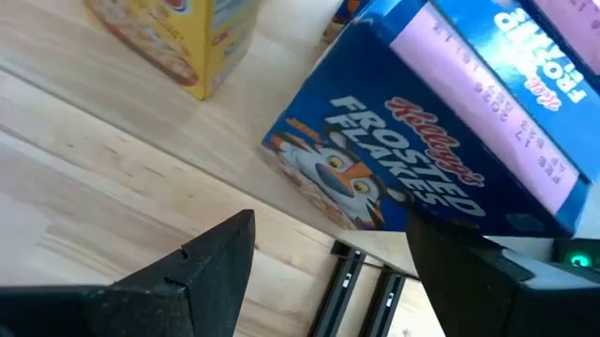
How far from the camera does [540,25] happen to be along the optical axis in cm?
7.1

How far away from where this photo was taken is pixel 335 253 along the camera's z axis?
333 mm

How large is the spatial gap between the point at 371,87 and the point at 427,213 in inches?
1.99

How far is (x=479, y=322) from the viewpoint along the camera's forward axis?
68mm

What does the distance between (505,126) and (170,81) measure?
0.521 ft

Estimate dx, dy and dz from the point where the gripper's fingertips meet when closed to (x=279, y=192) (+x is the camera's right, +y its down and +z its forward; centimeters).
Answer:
(-2.6, -0.5, 6.6)

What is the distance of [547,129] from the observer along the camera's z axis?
0.221 ft

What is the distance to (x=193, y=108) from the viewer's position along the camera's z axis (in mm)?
167

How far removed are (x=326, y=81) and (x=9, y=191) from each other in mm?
312

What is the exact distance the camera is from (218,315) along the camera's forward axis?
75 mm

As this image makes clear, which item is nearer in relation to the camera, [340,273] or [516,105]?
[516,105]

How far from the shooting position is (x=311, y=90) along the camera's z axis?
88 mm

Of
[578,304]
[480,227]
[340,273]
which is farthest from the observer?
[340,273]

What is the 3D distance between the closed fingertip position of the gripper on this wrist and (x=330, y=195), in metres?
0.040

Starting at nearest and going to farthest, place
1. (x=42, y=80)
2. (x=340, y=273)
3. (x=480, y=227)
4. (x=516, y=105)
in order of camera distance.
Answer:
(x=516, y=105) → (x=480, y=227) → (x=42, y=80) → (x=340, y=273)

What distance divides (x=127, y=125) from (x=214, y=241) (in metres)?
0.111

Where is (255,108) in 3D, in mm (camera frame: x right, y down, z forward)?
(-29, -36, 178)

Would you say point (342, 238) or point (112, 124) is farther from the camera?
point (342, 238)

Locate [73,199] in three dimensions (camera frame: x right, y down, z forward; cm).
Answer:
(-20.7, 2.7, 26.7)

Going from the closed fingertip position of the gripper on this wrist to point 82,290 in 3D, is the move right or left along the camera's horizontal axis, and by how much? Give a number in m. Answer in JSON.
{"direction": "left", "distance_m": 0.038}

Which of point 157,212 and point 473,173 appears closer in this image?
point 473,173

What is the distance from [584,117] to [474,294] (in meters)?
0.049

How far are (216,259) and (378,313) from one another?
0.294 metres

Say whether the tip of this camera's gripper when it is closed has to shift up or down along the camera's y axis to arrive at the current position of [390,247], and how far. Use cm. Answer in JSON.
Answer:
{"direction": "down", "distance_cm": 3.1}

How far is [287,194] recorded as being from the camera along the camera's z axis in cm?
17.6

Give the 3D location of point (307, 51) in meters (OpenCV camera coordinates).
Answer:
(0.001, -0.075, 0.194)

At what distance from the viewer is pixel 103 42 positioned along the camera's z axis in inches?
6.20
